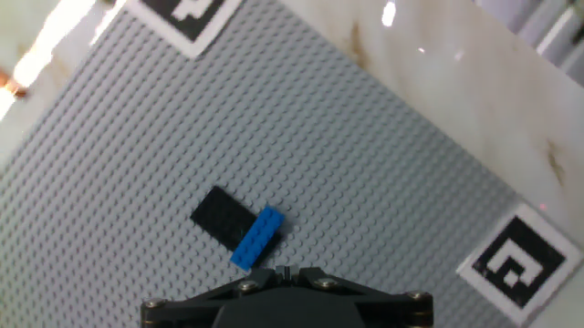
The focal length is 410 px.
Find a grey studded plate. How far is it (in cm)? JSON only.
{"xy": [262, 118], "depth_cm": 30.3}
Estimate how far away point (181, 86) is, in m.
0.304
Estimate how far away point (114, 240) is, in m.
0.312
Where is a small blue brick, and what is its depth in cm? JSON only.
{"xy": [270, 219], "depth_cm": 30.1}
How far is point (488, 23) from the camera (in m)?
0.298
